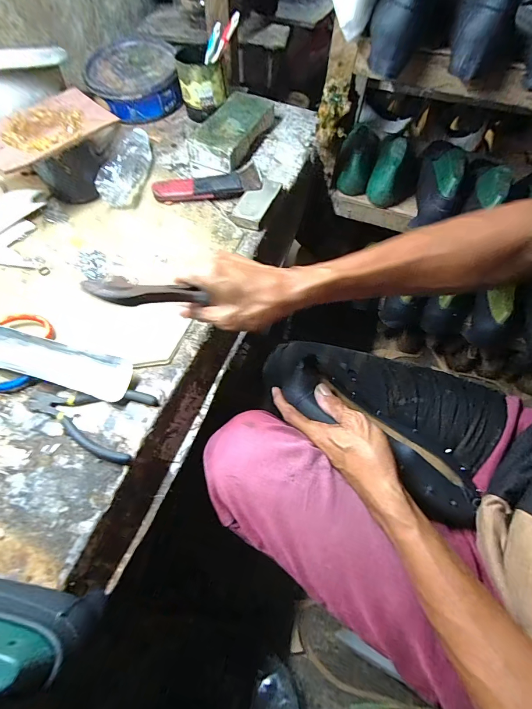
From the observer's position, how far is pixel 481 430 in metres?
0.423

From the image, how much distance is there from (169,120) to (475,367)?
101.6 cm

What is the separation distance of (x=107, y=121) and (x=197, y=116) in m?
0.221

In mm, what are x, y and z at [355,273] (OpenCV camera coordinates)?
(89, -81, 333)

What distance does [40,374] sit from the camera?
38.6 cm

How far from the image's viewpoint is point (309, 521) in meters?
0.340

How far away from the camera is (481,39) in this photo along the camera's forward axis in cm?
41.3

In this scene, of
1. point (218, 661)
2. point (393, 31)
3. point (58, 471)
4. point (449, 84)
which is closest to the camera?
point (58, 471)

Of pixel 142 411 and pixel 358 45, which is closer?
pixel 142 411

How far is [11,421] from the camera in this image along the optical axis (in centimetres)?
38.7

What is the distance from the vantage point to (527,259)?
12.77 inches

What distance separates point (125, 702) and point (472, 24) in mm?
1246

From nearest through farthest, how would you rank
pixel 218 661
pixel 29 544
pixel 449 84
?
pixel 29 544, pixel 449 84, pixel 218 661

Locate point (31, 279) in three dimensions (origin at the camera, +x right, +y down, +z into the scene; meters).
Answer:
(-0.339, -0.109, 0.485)

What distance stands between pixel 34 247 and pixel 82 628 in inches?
19.65

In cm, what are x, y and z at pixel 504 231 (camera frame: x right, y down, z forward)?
(22.2, -11.4, 31.2)

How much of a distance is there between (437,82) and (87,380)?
64.3cm

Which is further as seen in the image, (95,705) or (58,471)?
(95,705)

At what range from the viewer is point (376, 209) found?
70.0cm

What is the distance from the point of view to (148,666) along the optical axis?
28.18 inches

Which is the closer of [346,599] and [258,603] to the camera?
[346,599]

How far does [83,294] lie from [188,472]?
719mm

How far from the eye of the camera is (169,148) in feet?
2.090
